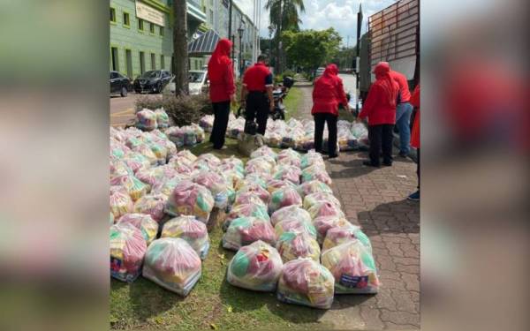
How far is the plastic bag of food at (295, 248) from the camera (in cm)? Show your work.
Edge pixels: (276, 245), (319, 246)
Real size ≈ 33.4 cm
Size in the image = √((319 - 276)² + (246 - 245)²) = 43 px
Focal length ≈ 450 px
Distance from the camera = focal length × real size / size in the image = 450 × 33.4 / 43 = 349.5 cm
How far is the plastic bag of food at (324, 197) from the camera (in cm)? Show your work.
Edge pixels: (303, 203), (339, 201)
Real size ≈ 36.4 cm
Size in the image = √((339 - 303)² + (203 - 201)²) = 36 px
Distance from the camera = focal length × real size / size in the image = 450 × 36.4 / 36 = 455.0 cm
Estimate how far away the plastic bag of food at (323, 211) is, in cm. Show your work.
Edge pixels: (307, 211), (340, 208)
Real size ≈ 30.3 cm
Size in the image = √((340 - 307)² + (211 - 208)²) = 33 px
Distance from the camera = focal length × real size / size in the image = 450 × 30.3 / 33 = 413.2 cm
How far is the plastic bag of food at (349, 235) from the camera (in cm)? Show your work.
Edge pixels: (322, 244), (372, 246)
Real size ≈ 39.9 cm
Size in the image = √((372 - 322)² + (246 - 244)²) = 50 px
Distance from the camera = focal length × real size / size in the image = 450 × 39.9 / 50 = 359.1 cm
